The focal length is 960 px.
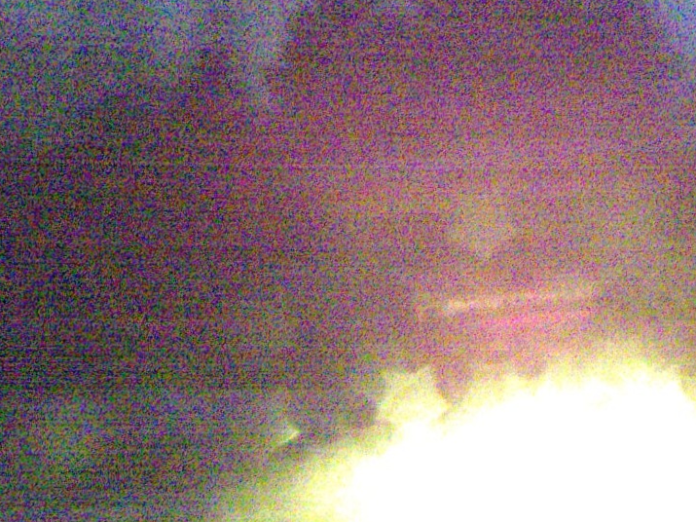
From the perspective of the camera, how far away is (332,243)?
18.0 meters

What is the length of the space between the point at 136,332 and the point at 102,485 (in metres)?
3.84

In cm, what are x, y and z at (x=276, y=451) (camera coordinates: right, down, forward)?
(-95, 249, 1338)

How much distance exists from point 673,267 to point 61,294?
10656mm

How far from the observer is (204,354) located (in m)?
15.0

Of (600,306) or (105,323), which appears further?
(600,306)

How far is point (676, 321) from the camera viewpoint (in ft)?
58.3

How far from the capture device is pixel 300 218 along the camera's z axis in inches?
712

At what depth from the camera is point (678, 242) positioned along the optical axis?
1722 centimetres

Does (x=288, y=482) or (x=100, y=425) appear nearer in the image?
(x=288, y=482)

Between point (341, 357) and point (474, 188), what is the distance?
6845 mm

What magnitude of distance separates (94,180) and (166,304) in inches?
94.5

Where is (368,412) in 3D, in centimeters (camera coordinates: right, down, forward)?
(31, 219, 1460)

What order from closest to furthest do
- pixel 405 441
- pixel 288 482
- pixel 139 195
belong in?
pixel 288 482, pixel 405 441, pixel 139 195

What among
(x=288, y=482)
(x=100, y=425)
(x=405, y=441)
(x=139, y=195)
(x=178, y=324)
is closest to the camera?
(x=288, y=482)

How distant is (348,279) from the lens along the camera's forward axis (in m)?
17.2

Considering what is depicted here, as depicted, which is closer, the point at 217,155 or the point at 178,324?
the point at 178,324

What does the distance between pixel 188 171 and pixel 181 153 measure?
2.36 metres

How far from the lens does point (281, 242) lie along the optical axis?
16.5m

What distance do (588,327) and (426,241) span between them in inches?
166

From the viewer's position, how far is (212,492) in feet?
39.3

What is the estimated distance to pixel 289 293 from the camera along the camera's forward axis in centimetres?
1546

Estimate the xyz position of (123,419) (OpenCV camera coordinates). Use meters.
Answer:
(-2.89, 2.03, 13.43)
